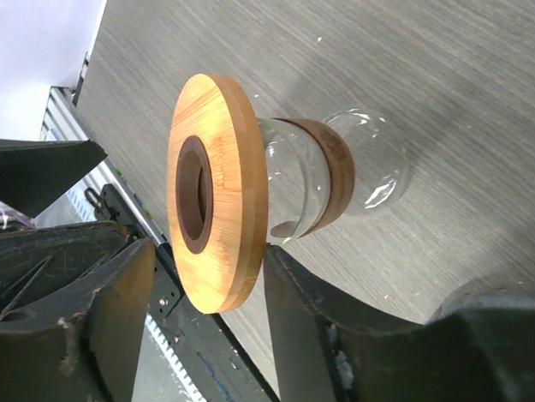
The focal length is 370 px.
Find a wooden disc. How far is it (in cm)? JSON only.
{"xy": [216, 156], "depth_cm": 15.3}
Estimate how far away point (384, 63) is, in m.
0.262
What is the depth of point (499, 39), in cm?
21.7
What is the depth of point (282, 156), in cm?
18.5
